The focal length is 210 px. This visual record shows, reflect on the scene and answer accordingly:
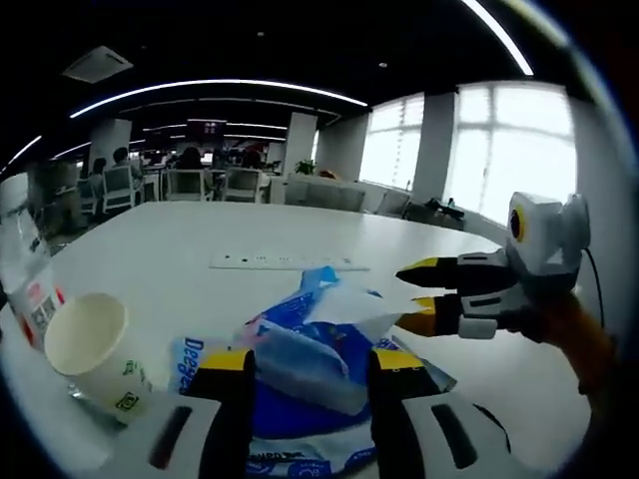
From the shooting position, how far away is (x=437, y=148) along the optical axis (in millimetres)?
2109

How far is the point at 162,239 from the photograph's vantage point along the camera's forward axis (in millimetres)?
376

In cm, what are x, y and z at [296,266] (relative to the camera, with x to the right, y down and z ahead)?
(-4.0, 2.7, 37.7)

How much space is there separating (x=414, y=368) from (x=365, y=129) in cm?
445.4

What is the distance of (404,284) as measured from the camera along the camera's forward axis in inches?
14.91

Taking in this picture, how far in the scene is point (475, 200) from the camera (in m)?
1.723

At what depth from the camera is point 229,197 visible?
86.94 inches

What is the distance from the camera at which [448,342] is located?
0.229 m

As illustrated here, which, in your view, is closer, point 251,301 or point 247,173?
point 251,301

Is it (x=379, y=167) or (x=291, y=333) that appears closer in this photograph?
(x=291, y=333)

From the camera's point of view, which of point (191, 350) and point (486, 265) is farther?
point (486, 265)

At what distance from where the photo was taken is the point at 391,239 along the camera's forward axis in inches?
26.55

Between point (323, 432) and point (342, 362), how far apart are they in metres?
0.057

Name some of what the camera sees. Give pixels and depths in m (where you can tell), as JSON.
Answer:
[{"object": "white tissue", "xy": [348, 298]}, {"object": "blue tissue pack", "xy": [301, 383], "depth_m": 0.118}, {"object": "paper cup", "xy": [94, 353]}, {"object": "white table", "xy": [179, 250], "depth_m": 0.348}, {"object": "clear plastic bottle", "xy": [25, 268]}, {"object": "long white power strip", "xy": [288, 262], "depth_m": 0.385}]

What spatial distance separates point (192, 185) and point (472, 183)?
3.040m

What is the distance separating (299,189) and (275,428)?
1030mm

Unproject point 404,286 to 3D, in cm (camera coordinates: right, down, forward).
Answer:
(16.3, 6.6, 36.9)

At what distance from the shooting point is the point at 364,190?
42.45 inches
